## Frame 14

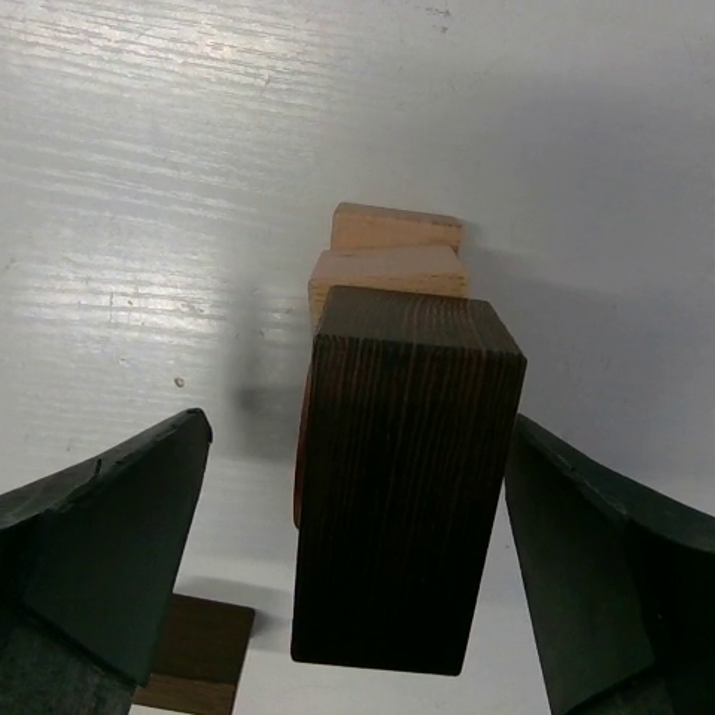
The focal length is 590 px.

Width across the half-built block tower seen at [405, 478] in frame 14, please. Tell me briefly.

Roughly 1.2 inches.

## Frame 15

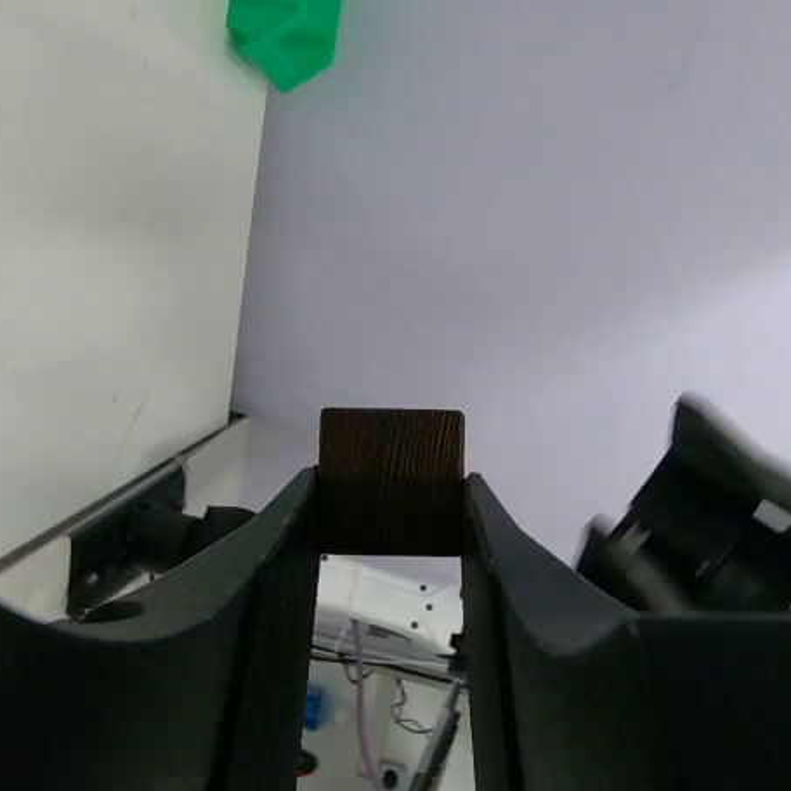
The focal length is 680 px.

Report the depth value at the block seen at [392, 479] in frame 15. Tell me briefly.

That's 5.4 inches.

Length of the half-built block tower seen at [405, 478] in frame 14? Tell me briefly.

Somewhere around 3.7 inches.

